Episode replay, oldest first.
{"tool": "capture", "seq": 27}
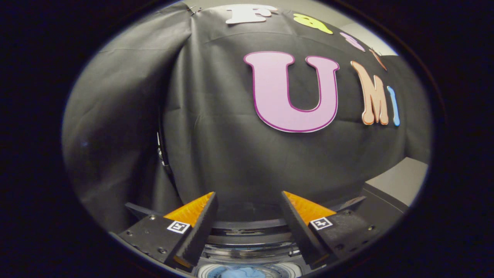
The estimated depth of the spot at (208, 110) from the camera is 13 inches.
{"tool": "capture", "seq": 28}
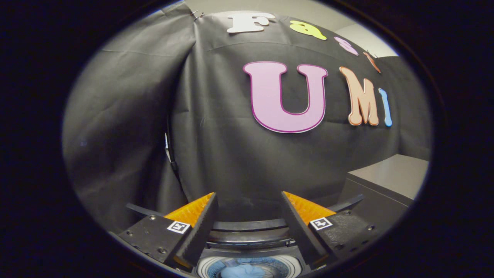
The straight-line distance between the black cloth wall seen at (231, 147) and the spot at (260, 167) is 4 inches.
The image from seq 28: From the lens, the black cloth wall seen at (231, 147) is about 14 inches away.
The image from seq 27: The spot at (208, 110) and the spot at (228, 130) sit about 3 inches from each other.
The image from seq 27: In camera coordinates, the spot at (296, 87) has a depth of 12 inches.
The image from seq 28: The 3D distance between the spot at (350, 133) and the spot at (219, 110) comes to 17 inches.
